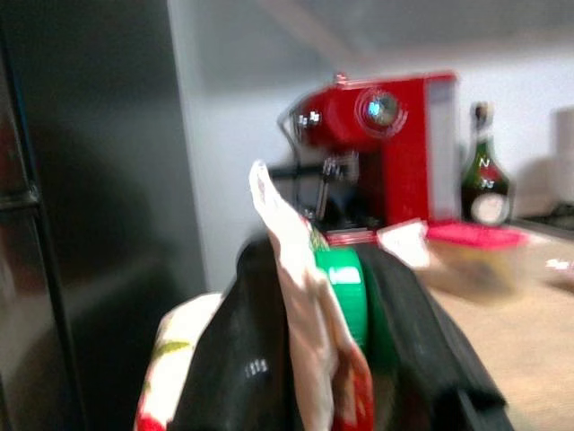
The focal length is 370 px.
Of pixel (427, 134) and pixel (291, 180), the camera is farther from pixel (291, 180).
The z-distance from the camera to pixel (429, 114) is 56.5cm.
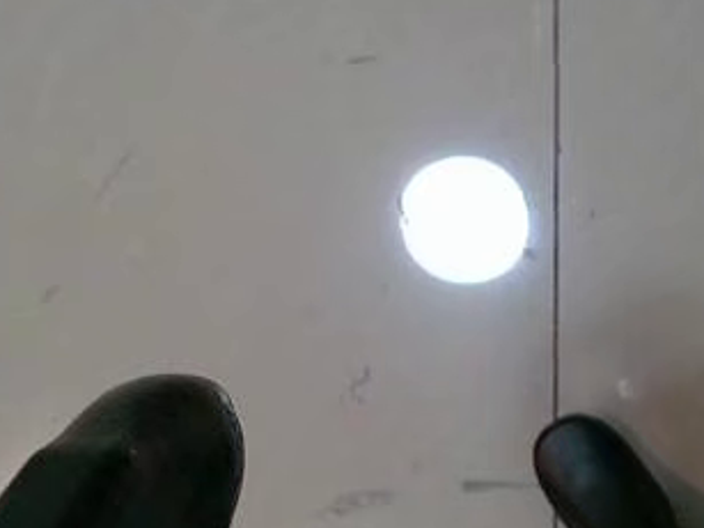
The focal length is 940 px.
The z-distance from the camera to pixel (567, 414) is 64.8cm.
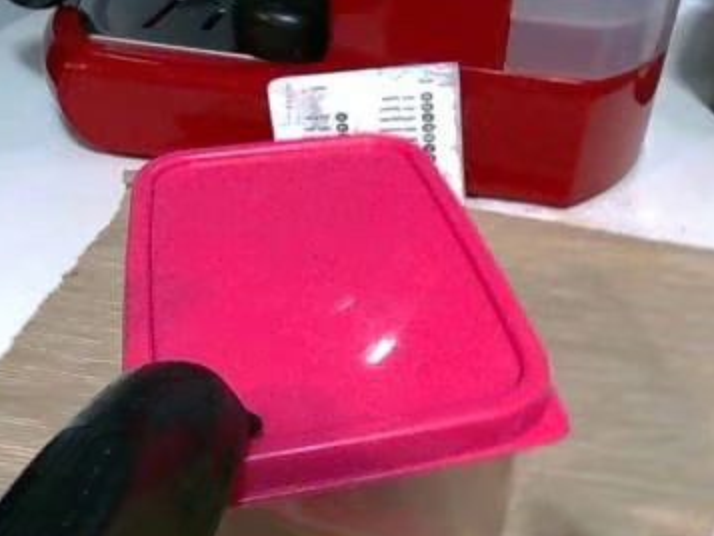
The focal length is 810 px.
The z-distance from the camera to the pink lid at pixel (321, 299) is 13.4cm.
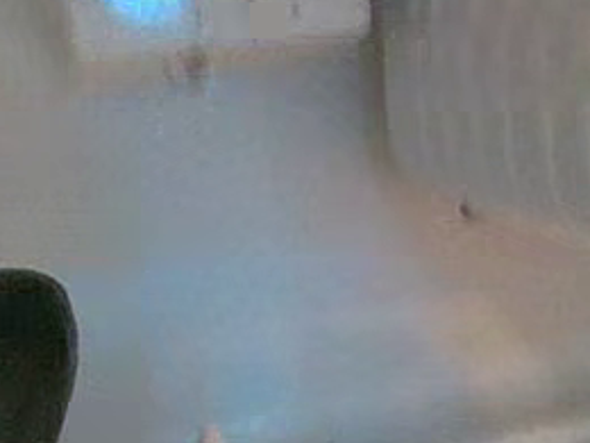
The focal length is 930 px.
The z-distance from the camera to pixel (26, 348) is 8.6cm.
